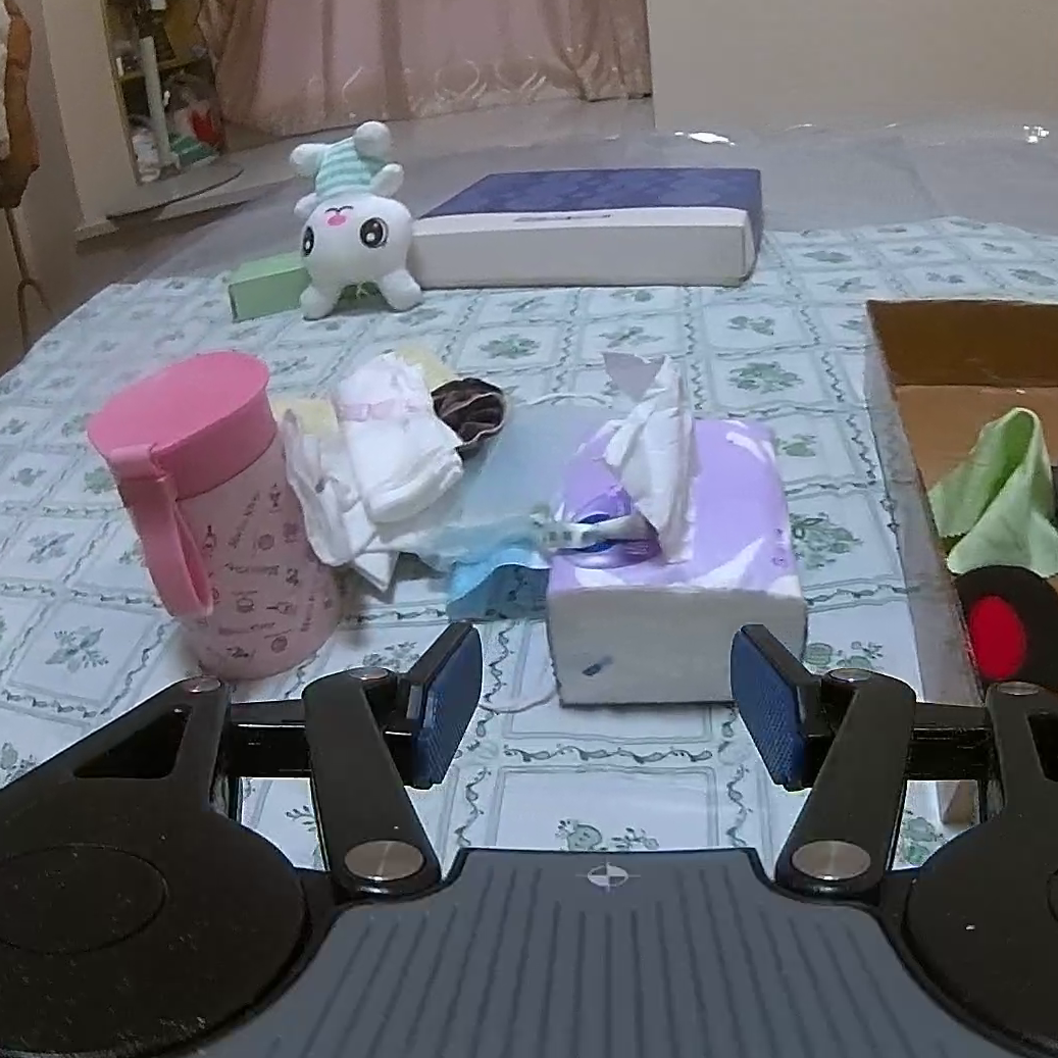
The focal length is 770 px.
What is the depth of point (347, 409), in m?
0.431
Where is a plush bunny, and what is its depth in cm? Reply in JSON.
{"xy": [355, 233], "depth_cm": 68.8}
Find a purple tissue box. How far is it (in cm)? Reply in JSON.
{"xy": [639, 634], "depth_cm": 28.6}
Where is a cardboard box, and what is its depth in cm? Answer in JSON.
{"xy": [951, 366], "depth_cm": 49.4}
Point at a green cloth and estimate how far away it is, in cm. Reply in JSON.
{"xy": [996, 500], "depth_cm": 35.3}
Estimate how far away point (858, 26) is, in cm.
129.8
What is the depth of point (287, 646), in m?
0.344
